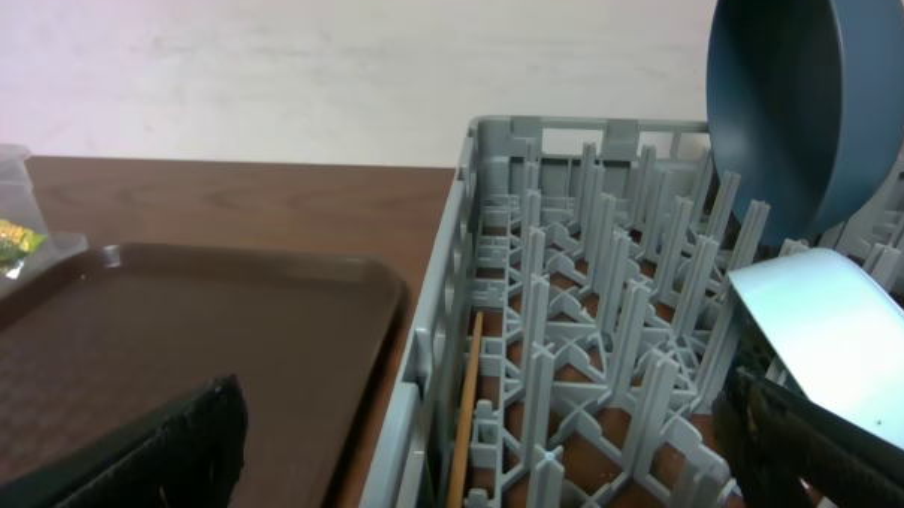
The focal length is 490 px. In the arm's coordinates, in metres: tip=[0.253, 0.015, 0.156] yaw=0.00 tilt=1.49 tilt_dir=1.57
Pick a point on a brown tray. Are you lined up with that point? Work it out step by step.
Brown tray: pixel (144, 318)
Spot straight below the gripper: below the picture
Error right in the picture ≈ -0.255 m
Error up in the picture ≈ 0.220 m
Picture right, in the arm's axes = (cos(yaw), sin(yaw)) = (cos(0.00), sin(0.00)) = (1.000, 0.000)
Picture up, in the arm's axes = (-sin(yaw), cos(yaw)) = (0.000, 1.000)
Move = error right · picture right + error up · picture up = -0.255 · (1.000, 0.000) + 0.220 · (0.000, 1.000) = (-0.255, 0.220) m
Goal = tip + move = (0.253, 0.015) + (-0.255, 0.220) = (-0.002, 0.235) m
Length of the move = √((-0.255)² + 0.220²) = 0.337 m
Lined up (within 0.02 m)? 0.337 ≥ 0.02, so no
